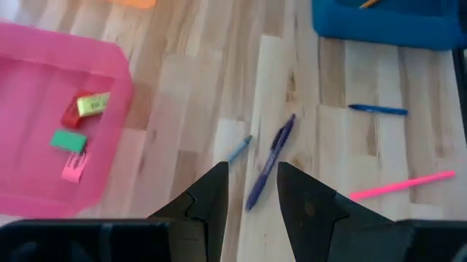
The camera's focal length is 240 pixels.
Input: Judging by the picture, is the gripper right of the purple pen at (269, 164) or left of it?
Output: Left
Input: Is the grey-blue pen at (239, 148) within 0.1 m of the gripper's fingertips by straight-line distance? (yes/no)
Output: No
